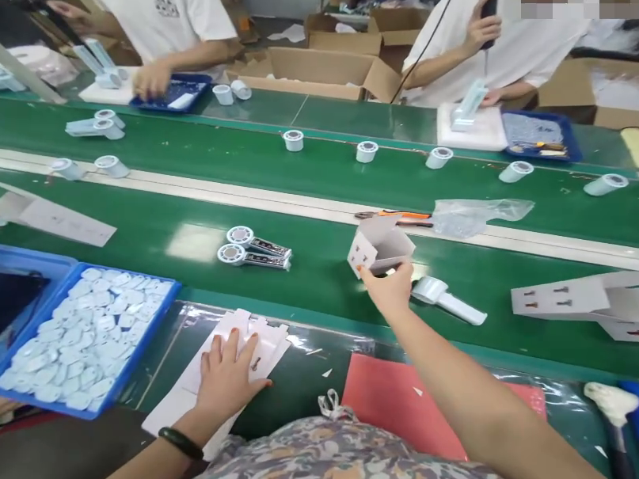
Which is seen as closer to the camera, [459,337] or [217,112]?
[459,337]

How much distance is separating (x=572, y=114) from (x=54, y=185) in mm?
1928

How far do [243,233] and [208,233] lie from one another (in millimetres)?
210

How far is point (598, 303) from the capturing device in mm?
398

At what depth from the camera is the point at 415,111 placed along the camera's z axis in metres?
0.977

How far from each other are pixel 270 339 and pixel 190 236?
44.0 centimetres

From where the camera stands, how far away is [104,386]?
464mm

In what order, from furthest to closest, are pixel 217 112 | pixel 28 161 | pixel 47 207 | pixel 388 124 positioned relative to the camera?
pixel 388 124 > pixel 217 112 > pixel 28 161 > pixel 47 207

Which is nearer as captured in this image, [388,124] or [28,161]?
[28,161]

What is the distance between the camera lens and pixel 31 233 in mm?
708

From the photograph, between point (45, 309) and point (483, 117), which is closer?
point (45, 309)

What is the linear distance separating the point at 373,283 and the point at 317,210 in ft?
0.963

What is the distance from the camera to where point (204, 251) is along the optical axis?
2.225ft

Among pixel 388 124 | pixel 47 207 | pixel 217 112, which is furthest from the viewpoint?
pixel 388 124

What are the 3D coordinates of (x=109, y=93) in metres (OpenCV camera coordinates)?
(-0.756, -0.691, 0.891)

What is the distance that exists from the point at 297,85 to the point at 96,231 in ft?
3.014

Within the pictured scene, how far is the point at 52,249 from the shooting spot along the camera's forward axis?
2.315ft

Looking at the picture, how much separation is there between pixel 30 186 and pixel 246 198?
0.564m

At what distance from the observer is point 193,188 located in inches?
28.15

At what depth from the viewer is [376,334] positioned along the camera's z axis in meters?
0.525

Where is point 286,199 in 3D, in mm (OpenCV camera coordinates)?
(-91, -145, 694)

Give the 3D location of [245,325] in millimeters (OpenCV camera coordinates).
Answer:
(-156, 239, 527)

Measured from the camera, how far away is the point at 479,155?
0.781 m
